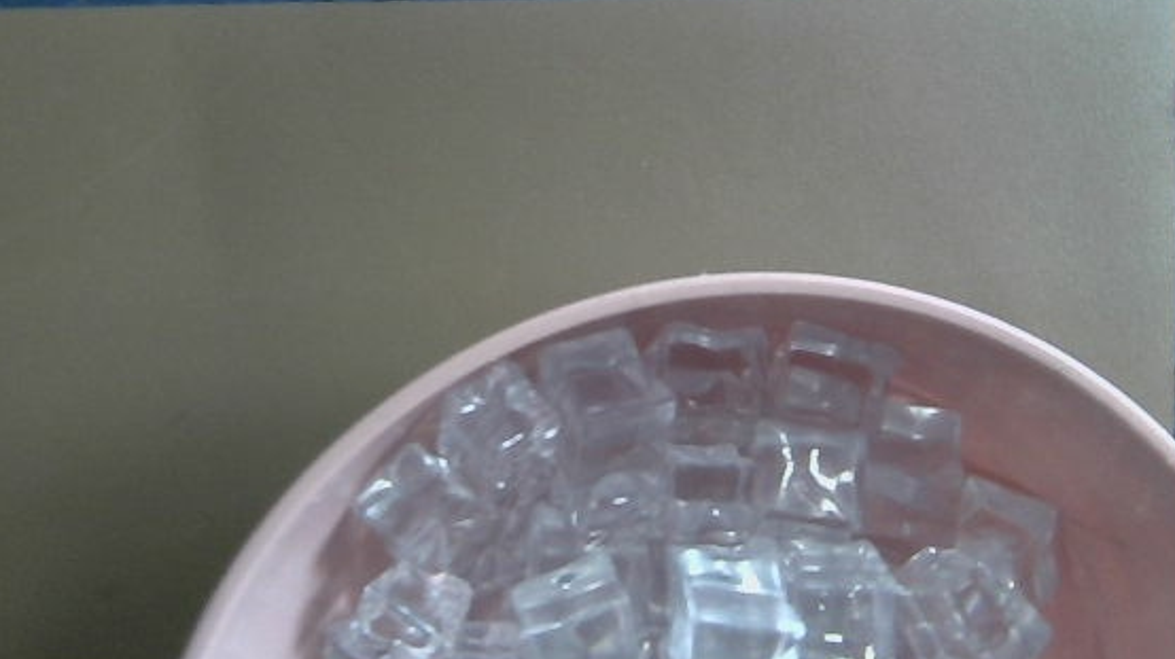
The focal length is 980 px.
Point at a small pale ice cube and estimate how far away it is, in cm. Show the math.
Position in the image: (401, 630)
Edges: (362, 590), (449, 647)
Size in the image = √((449 − 362)² + (647 − 590)²) = 104 px
True size ≈ 2.2 cm
Distance from the camera = focal length × true size ÷ size in the image = 980 × 2.2 ÷ 104 = 20.7 cm
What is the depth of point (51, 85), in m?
0.25
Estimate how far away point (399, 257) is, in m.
0.26
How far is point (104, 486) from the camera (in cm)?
25.5
